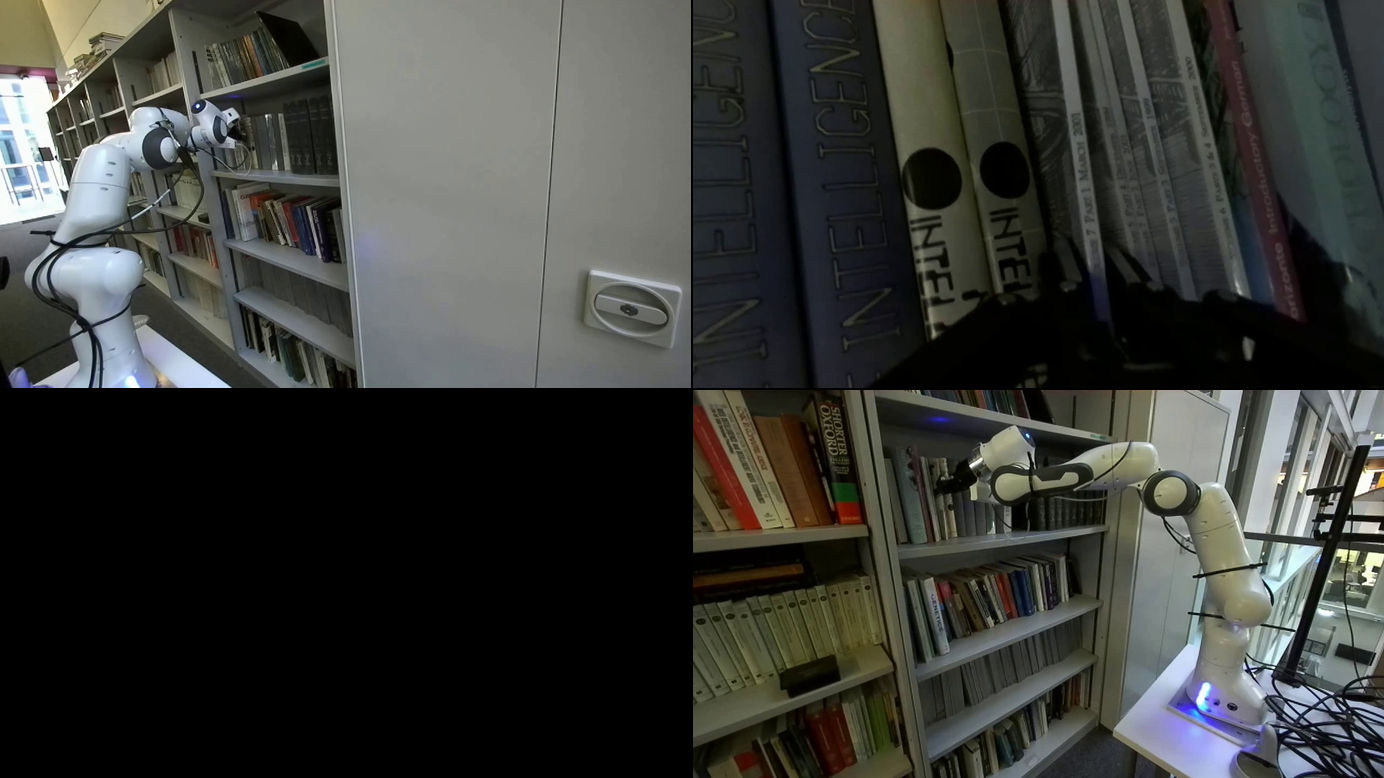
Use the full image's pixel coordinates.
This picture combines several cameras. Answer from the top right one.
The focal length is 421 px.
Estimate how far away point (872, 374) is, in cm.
13.7
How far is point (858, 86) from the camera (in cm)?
15.0
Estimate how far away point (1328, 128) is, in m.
0.152
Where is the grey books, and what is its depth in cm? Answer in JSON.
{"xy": [839, 151], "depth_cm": 14.3}
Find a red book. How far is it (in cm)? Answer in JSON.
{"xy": [1251, 145], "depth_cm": 14.6}
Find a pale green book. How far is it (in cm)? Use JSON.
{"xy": [1333, 120], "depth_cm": 15.5}
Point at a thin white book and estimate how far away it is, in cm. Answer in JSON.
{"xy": [1079, 138], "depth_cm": 14.1}
